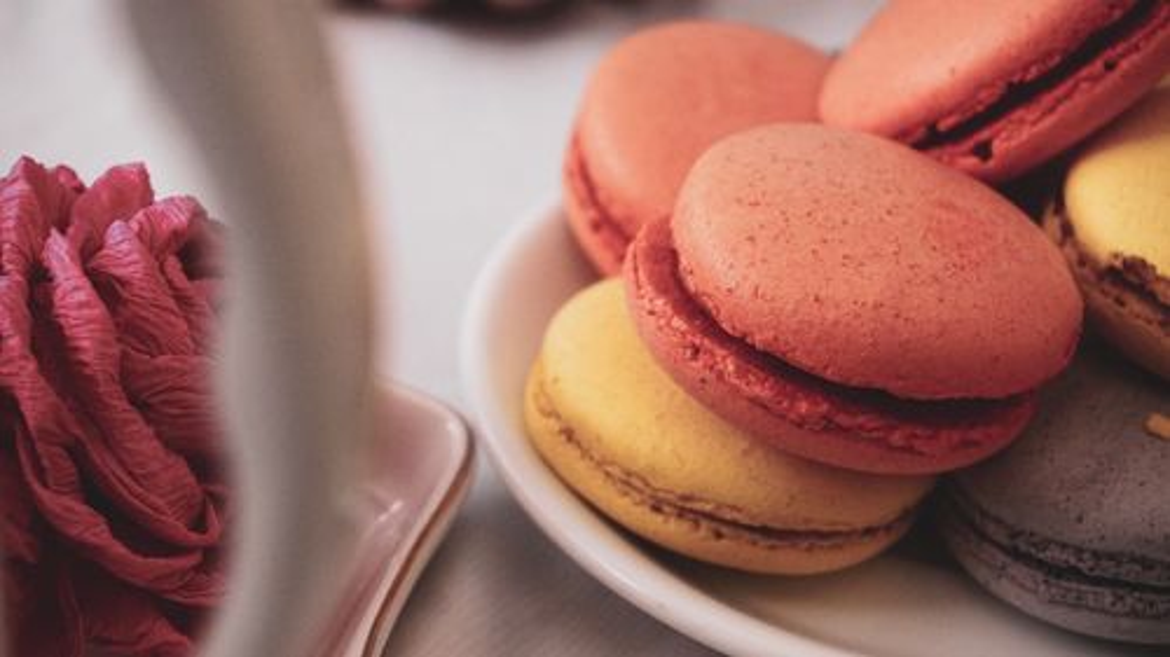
Of the two, the surface at (1117, 167) and the surface at (338, 410), which is closest to the camera?

The surface at (338, 410) sits closer.

Depth reading at the macaron at (855, 302)? (Unit: cm) A rough figure will do.

Close to 18 cm.

Estimate the real-world distance between the yellow macaron at (693, 457) and the surface at (1117, 167). (Unit: cm) A rough figure will do.

I'd say 6 cm.

How far does the surface at (679, 461) sit from the surface at (338, 410)? (Unit: cm) A rough figure will do.

9 cm

please estimate depth for the yellow macaron at (693, 457)
(Unit: cm) A rough figure will do.

20 cm or so.

At what distance from the camera does the surface at (679, 461) appear? (Unit: cm) A rough figure will do.

Estimated at 20 cm.

How far off is the surface at (672, 447) from whoever took this picture? (Unit: cm) A rough figure will do.

It's roughly 20 cm from the lens.

